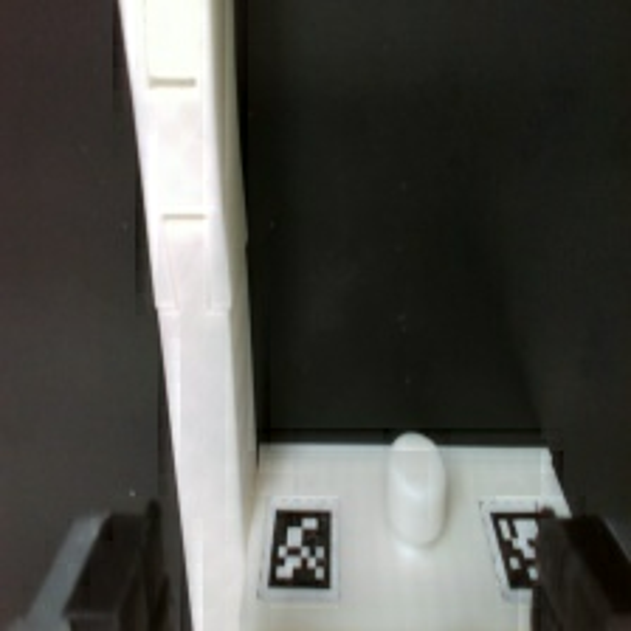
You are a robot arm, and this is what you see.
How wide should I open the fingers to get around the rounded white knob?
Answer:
2.0 centimeters
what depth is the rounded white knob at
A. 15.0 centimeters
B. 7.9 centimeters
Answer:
A
